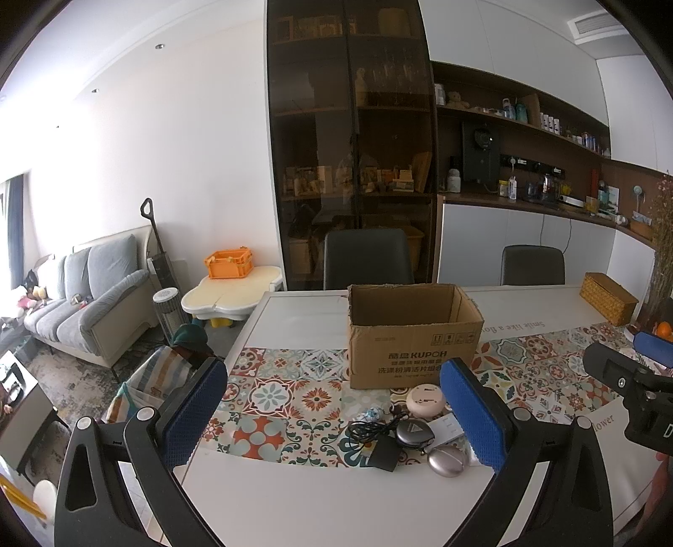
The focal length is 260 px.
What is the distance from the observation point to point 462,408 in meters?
0.08

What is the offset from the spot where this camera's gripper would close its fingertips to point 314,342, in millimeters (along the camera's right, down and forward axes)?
(-47, 102, 487)

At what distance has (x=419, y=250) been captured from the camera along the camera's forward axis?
1.43 m

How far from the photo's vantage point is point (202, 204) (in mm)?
1641

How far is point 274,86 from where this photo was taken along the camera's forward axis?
100.5 cm

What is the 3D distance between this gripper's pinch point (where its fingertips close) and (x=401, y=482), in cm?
31.3

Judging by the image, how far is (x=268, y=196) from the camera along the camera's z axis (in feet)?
5.27

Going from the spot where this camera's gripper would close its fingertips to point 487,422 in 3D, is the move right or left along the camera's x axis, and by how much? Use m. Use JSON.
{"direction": "right", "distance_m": 0.051}

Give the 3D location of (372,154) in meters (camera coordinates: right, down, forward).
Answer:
(0.203, -0.684, 1.210)

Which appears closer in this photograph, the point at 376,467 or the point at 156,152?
the point at 376,467

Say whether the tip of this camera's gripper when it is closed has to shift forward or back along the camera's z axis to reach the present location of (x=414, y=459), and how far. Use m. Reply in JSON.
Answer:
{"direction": "forward", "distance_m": 0.190}

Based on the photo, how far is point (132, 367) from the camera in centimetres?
143.7

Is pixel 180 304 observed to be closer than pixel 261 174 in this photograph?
Yes

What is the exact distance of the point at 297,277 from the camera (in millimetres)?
1527

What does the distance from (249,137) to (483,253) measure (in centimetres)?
158.6

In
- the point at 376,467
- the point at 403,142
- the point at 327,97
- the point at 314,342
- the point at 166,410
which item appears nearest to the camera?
the point at 166,410

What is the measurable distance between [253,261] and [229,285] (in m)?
0.33

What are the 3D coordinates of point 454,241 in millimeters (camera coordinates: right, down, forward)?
(610, -223, 1191)

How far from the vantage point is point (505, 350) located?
51.4 cm

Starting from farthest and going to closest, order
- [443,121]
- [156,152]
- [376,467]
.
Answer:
[156,152]
[443,121]
[376,467]

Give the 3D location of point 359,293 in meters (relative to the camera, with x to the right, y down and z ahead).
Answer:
(0.052, 0.016, 0.519)

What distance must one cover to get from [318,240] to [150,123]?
5.600 feet

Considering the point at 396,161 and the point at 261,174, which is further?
the point at 261,174

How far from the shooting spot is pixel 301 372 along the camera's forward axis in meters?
0.52

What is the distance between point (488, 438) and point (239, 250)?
1.80m

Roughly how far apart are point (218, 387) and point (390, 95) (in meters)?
1.42

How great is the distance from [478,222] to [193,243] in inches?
75.74
